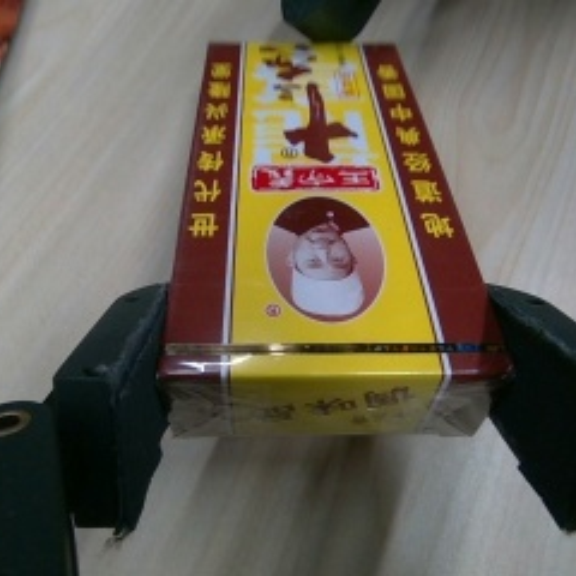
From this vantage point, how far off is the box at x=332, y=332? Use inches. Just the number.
3.0

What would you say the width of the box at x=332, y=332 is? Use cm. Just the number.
4.9

